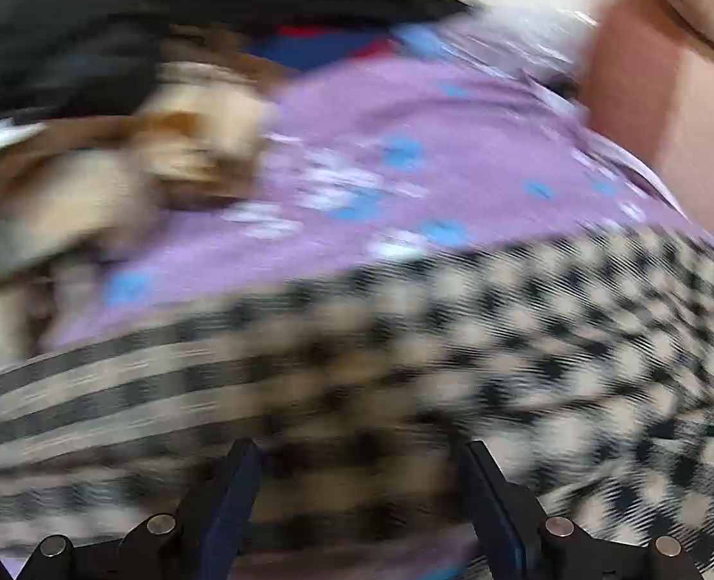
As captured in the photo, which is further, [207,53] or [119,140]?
[207,53]

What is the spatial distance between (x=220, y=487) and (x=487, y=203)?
233 mm

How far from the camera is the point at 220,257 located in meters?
0.227

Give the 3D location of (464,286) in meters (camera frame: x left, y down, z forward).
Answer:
(-0.052, -0.002, 0.187)

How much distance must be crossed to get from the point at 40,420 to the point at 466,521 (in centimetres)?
21.9

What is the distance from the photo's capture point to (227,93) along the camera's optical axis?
264 mm

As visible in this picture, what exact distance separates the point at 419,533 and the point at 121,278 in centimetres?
22.0

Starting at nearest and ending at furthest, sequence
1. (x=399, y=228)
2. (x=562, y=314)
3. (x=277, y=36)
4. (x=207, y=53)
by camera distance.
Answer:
(x=562, y=314), (x=399, y=228), (x=207, y=53), (x=277, y=36)

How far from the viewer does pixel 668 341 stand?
168mm

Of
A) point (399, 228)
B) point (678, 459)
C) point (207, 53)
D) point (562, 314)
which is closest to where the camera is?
point (678, 459)

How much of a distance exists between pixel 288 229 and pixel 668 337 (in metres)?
0.232

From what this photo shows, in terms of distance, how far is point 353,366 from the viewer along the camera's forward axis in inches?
6.63

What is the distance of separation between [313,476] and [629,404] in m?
0.146

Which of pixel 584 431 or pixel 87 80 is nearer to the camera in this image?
pixel 584 431

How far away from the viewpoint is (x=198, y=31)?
0.322 meters

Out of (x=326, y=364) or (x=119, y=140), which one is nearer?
(x=326, y=364)

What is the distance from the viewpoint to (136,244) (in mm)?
212

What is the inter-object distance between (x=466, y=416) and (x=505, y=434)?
1.8 centimetres

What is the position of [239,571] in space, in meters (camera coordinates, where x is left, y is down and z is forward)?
(0.046, 0.105, 0.118)

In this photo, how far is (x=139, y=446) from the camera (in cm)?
14.9

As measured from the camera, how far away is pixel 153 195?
0.214 meters

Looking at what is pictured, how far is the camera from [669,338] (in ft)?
0.553

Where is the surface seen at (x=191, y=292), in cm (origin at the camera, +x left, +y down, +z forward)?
(9.3, -0.1, 20.9)
